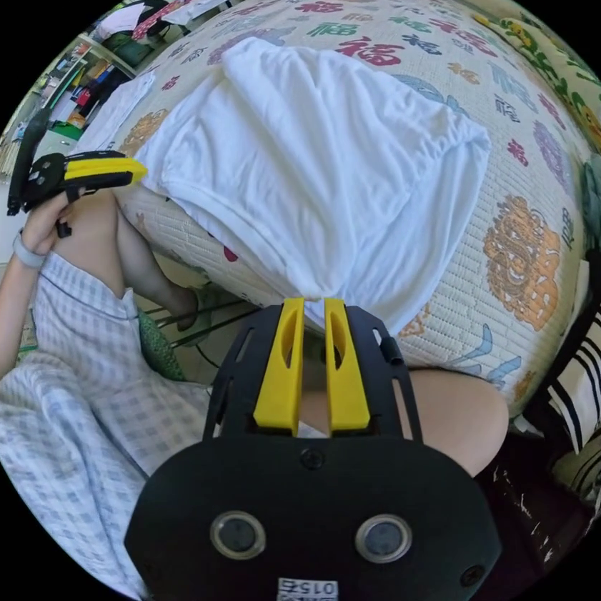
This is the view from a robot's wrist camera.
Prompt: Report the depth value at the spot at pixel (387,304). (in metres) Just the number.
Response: 0.189

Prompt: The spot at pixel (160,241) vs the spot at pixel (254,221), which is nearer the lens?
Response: spot at pixel (254,221)

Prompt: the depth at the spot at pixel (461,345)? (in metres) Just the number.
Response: 0.172

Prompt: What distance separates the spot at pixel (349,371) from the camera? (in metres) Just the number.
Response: 0.072

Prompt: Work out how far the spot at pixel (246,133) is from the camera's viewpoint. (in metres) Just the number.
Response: 0.203

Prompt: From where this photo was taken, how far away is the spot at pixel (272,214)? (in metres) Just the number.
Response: 0.207

